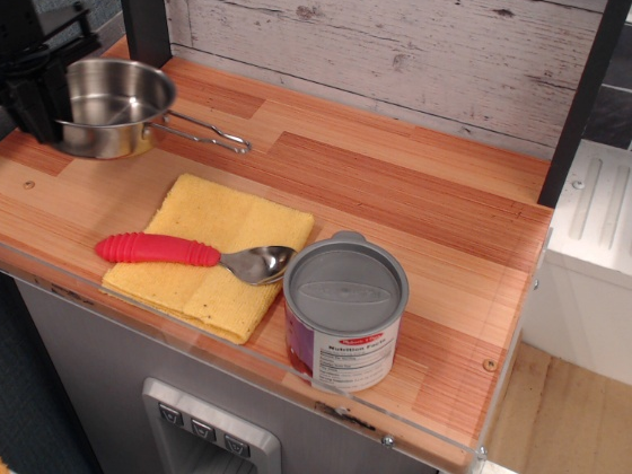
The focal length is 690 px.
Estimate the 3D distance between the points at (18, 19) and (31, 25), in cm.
0.8
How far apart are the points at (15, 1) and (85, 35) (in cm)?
5.9
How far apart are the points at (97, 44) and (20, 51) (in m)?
0.058
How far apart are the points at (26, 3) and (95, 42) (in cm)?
5.8
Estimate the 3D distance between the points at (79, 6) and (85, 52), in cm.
2.8
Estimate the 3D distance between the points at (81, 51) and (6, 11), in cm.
6.1
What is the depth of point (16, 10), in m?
0.370
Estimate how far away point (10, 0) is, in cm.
36.5
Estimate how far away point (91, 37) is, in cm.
42.2
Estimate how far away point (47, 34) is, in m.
0.391
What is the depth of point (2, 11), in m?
0.365
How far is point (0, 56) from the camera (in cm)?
37.7
